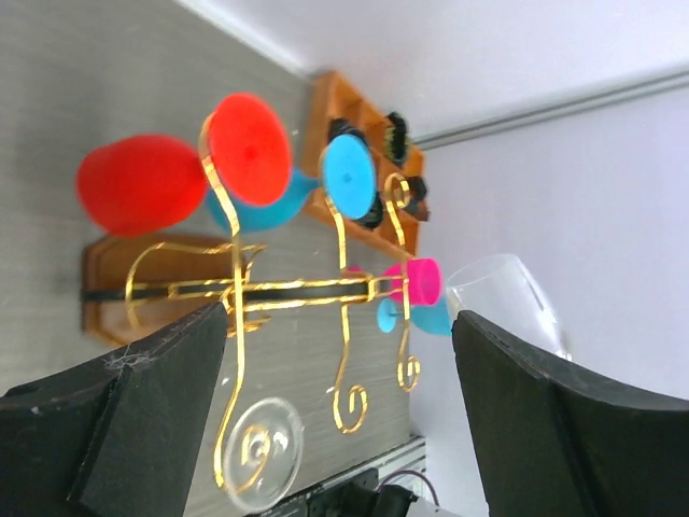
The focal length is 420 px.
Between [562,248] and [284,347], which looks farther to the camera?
[562,248]

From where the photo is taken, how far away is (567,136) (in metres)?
0.860

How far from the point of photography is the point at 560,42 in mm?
686

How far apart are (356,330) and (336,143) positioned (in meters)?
0.519

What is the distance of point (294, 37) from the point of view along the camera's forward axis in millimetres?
676

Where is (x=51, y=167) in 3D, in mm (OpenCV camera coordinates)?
(-305, -97, 432)

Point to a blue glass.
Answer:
(350, 178)

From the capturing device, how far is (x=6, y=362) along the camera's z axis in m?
0.393

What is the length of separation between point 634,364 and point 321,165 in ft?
2.389

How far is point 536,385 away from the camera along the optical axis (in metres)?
0.085

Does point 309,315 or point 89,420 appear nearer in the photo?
point 89,420

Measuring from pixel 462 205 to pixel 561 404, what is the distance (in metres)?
0.958

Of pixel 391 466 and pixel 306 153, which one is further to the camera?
pixel 391 466

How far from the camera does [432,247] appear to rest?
1029 mm

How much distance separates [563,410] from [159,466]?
85 mm

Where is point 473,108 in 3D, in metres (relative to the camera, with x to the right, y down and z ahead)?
(0.277, -0.330, 0.906)

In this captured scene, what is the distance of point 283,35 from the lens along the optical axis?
67.1cm

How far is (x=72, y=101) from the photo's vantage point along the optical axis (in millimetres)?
452
